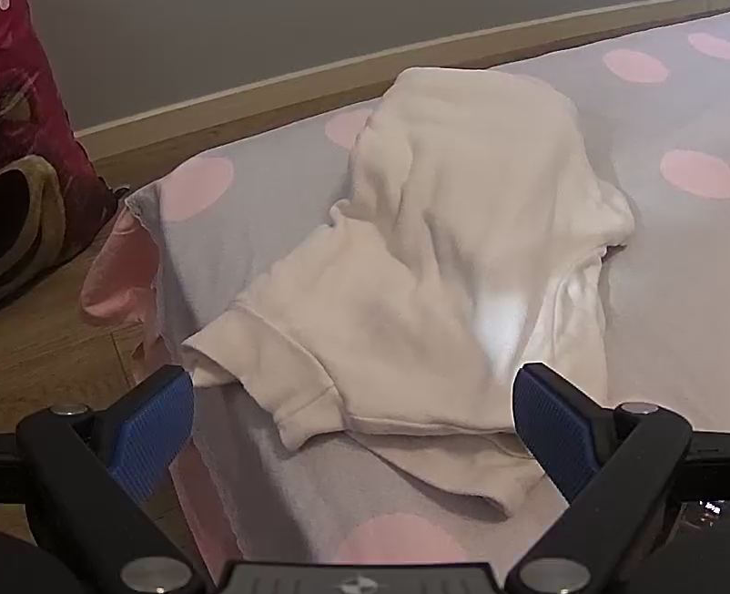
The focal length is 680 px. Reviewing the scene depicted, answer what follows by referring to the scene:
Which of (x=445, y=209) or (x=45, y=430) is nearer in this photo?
(x=45, y=430)

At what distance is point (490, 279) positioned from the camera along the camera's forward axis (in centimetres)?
36.1

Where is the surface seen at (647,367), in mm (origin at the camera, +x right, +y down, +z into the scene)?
(173, 47, 391)

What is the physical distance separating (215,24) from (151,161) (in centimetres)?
33.0

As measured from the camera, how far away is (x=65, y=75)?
125.0cm

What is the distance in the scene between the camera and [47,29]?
1.17 m

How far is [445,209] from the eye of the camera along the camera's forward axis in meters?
0.40

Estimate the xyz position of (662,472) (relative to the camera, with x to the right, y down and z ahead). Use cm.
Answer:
(4.0, 2.5, 8.4)

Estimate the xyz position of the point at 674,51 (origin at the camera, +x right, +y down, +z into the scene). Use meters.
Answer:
(0.365, -0.278, 0.700)

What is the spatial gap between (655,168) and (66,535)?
0.56 meters

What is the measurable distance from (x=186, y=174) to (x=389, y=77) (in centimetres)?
122.3

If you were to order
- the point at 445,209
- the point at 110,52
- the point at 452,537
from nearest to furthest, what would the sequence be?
1. the point at 452,537
2. the point at 445,209
3. the point at 110,52

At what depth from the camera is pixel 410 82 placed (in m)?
0.48

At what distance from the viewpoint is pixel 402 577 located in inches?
2.55

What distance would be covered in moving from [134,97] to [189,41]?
0.565 feet

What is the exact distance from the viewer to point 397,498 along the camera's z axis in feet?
1.09

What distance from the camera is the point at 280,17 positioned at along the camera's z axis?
4.619 ft

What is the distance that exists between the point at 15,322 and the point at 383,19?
3.536 ft

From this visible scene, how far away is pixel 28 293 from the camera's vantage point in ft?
3.53

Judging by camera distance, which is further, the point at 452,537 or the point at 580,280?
the point at 580,280

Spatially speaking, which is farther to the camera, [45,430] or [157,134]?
[157,134]

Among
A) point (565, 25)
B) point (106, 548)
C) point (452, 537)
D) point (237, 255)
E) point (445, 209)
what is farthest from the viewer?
point (565, 25)

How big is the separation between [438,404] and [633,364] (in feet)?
0.46
